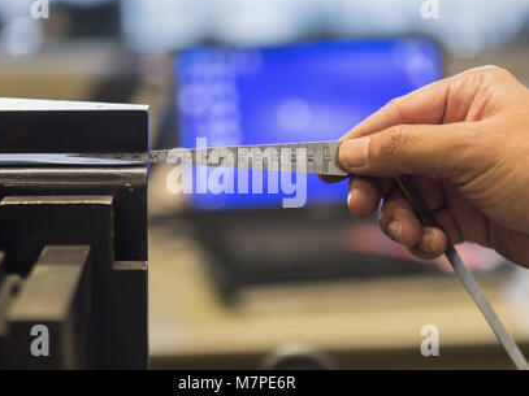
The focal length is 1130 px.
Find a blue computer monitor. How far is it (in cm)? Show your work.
Location: (291, 99)
Edges: (180, 127), (439, 60)
Apparent size = sqrt((439 - 180)^2 + (127 - 60)^2) = 268 px
Real size: about 34.0 cm
Depth = focal length * real size / apparent size = 1130 * 34.0 / 268 = 143.4 cm
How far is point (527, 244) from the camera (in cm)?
89.3
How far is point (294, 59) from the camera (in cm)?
143.3
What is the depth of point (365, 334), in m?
1.31
